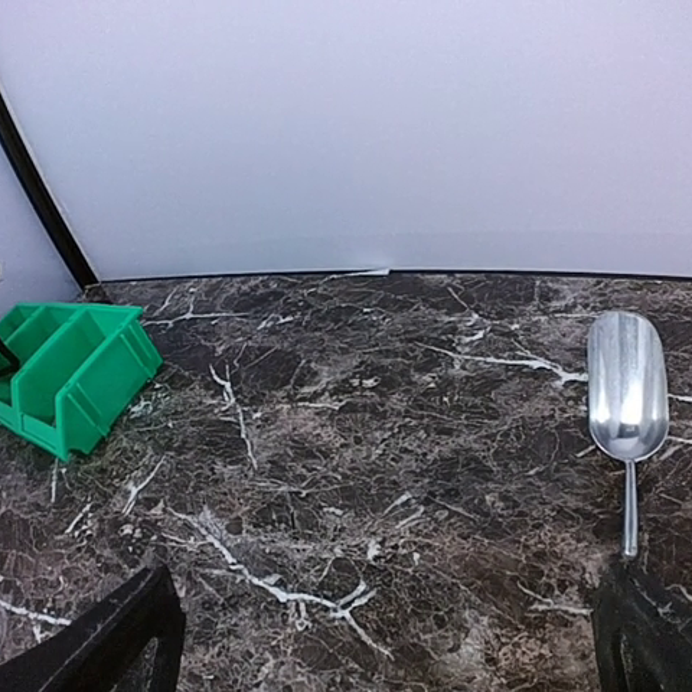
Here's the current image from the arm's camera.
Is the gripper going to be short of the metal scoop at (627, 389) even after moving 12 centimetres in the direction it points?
yes
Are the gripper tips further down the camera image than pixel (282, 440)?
yes
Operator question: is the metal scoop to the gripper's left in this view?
no
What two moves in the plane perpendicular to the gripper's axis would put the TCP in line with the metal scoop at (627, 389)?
16.2 centimetres right and 7.1 centimetres down
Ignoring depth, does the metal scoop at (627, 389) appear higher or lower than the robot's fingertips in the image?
higher
